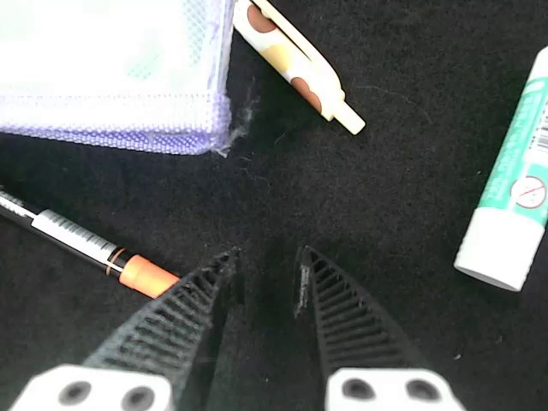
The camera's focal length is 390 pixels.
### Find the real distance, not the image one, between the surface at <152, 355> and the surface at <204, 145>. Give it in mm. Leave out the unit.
58

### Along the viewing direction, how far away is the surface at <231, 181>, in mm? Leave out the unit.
145

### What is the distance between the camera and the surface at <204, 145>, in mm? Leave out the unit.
113

